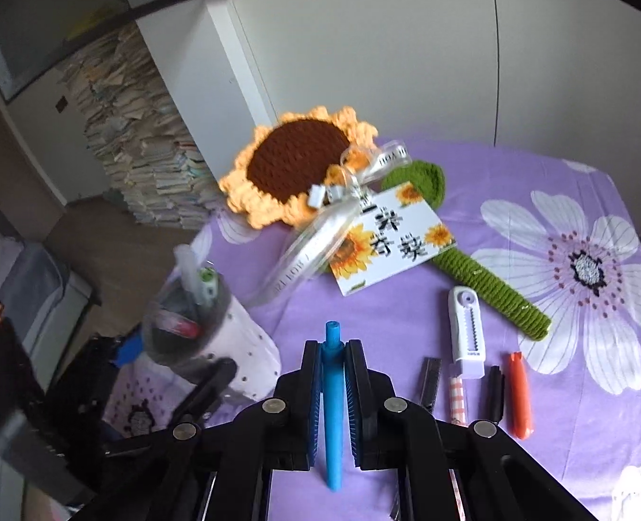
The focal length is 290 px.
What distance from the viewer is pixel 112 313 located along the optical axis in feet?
3.600

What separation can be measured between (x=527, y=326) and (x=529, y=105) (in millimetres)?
500

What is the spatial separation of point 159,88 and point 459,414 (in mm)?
1009

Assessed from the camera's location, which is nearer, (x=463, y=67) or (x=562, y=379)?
(x=562, y=379)

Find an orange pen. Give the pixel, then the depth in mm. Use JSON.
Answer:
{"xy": [520, 395], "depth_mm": 155}

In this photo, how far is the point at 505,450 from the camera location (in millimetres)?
53

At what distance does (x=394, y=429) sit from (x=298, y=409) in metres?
0.029

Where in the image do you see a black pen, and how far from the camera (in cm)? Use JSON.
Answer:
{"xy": [495, 390], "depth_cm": 16.8}

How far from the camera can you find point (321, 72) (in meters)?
0.536

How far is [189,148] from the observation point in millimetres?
901

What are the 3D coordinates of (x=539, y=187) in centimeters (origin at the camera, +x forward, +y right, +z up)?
(28.3, 27.1, 9.5)

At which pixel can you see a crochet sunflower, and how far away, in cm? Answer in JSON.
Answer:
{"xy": [296, 167], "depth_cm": 30.6}

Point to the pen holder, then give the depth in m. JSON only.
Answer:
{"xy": [205, 342], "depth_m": 0.151}

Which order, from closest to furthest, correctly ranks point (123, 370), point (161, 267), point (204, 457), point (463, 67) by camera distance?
point (204, 457)
point (123, 370)
point (463, 67)
point (161, 267)

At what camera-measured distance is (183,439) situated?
0.203ft

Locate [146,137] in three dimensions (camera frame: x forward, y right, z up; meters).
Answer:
(0.907, -0.667, 0.476)

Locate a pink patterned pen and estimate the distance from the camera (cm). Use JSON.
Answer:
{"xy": [458, 400], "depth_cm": 17.3}

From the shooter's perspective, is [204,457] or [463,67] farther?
[463,67]

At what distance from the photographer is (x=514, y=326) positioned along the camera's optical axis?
0.647 feet

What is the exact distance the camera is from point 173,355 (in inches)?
5.92

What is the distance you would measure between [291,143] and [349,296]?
17.9cm

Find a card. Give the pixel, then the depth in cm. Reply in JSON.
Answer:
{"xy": [391, 243], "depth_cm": 24.9}

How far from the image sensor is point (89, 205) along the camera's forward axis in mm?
2141
